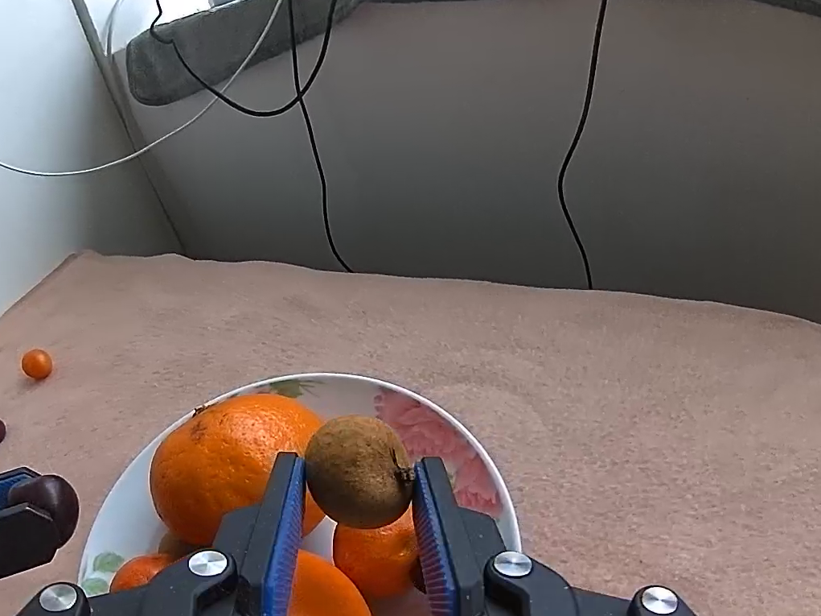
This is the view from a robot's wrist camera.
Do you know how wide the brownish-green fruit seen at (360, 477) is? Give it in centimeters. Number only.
2.6
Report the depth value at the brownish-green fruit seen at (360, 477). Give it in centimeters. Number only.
11.4
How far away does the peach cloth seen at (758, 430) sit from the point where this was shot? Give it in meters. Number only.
0.175
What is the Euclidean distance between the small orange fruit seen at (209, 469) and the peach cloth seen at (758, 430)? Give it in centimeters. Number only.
24.1
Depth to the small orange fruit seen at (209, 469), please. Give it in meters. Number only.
0.154
